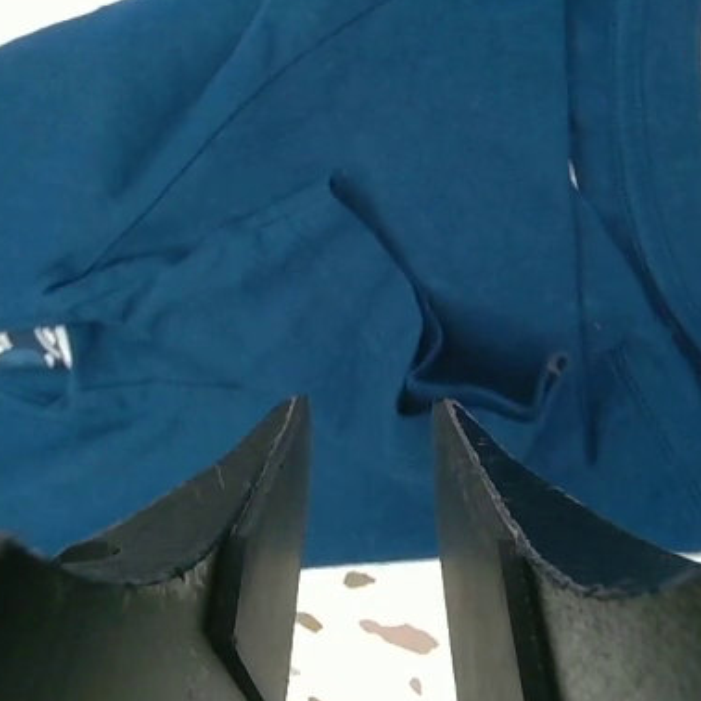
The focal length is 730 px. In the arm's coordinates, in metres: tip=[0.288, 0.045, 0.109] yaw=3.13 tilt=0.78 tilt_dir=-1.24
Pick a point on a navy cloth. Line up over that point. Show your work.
Navy cloth: at (379, 167)
Where the gripper would land: (462, 341)
Gap right in the picture ~ -0.028 m
Gap up in the picture ~ 0.055 m
Picture right, in the arm's axes = (cos(yaw), sin(yaw)) = (cos(3.13), sin(3.13)) = (-1.000, 0.012)
Picture up, in the arm's axes = (-sin(yaw), cos(yaw)) = (-0.012, -1.000)
Move = gap right * picture right + gap up * picture up = -0.028 * (-1.000, 0.012) + 0.055 * (-0.012, -1.000) = (0.027, -0.055) m
Goal = tip + move = (0.288, 0.045) + (0.027, -0.055) = (0.315, -0.010) m
Distance to move = sqrt(0.027**2 + (-0.055)**2) = 0.061 m
Lined up already (within 0.02 m)? 0.061 >= 0.02, so no
